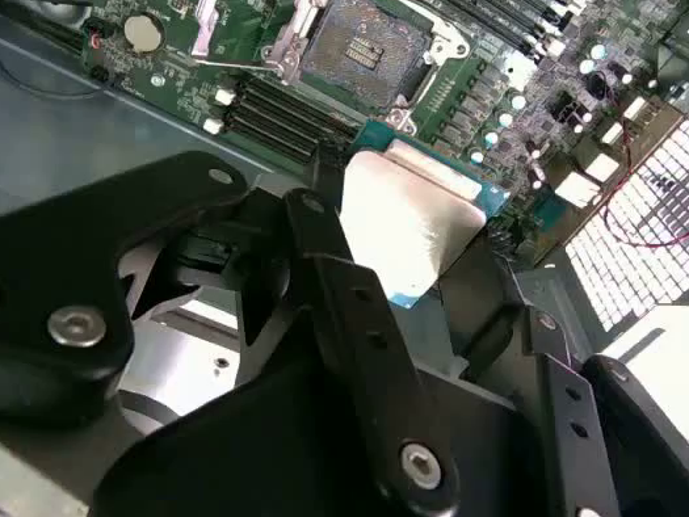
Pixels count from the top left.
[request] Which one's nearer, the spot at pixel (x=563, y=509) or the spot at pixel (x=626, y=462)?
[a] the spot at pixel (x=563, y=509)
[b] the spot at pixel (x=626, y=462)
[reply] a
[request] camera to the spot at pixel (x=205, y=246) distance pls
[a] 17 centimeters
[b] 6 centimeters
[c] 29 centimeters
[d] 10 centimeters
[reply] d
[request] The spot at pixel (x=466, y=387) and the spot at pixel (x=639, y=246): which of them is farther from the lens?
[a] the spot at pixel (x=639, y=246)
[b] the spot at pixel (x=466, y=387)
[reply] a
